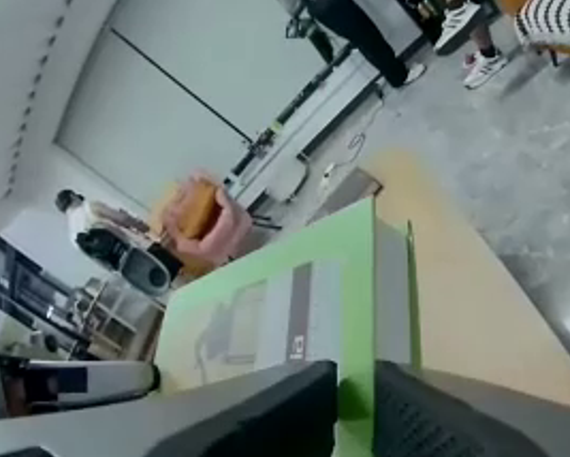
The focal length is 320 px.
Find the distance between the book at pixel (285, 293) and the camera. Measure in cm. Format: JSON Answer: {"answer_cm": 15}
